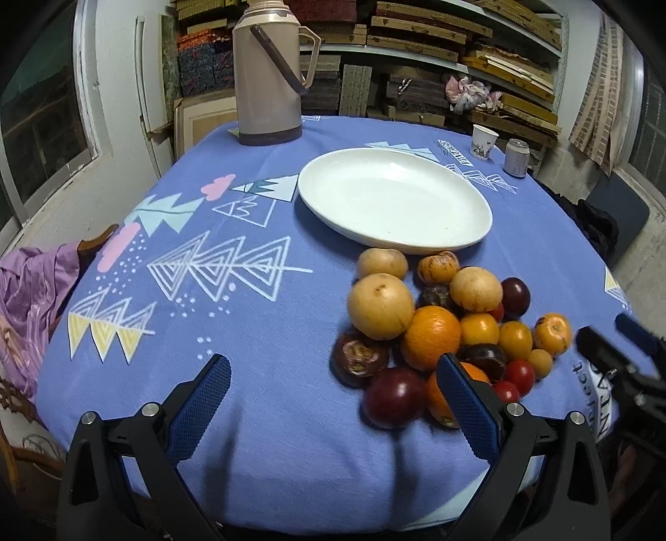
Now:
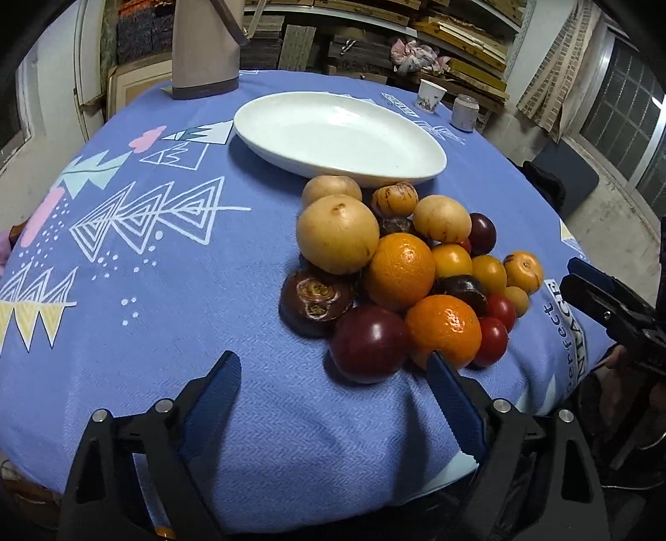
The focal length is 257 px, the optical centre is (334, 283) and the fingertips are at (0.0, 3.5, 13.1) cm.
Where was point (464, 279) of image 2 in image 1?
[486, 347]
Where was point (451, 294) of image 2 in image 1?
[470, 361]
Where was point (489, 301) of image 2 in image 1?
[508, 366]
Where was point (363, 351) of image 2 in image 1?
[388, 403]
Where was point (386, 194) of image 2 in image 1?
[429, 264]
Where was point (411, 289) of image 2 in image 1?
[435, 356]
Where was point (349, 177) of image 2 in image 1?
[397, 249]
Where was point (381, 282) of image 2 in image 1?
[411, 348]
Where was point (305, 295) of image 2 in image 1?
[350, 354]
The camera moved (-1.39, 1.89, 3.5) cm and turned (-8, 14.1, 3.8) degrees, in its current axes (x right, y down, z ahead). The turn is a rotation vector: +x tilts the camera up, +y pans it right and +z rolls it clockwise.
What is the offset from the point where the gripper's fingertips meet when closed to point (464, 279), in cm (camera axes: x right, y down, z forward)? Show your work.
Match in image 1: (486, 347)
Lens distortion: too large to triangulate
Depth ≈ 14.8 cm
Right of the camera ≈ 8.3 cm
Down from the camera ≈ -0.3 cm
From the fingertips = (right, down, depth) - fingertips = (8.3, -0.3, 14.8) - (0.0, 3.5, 13.1) = (8.3, -3.8, 1.7) cm
Between the fingers? no
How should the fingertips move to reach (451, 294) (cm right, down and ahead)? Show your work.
Match in image 1: (470, 361)
Lens distortion: too large to triangulate
Depth ≈ 14.4 cm
Right of the camera ≈ 7.1 cm
Down from the camera ≈ 0.7 cm
From the fingertips = (right, down, depth) - fingertips = (7.1, 0.7, 14.4) - (0.0, 3.5, 13.1) = (7.1, -2.8, 1.3) cm
Between the fingers? no
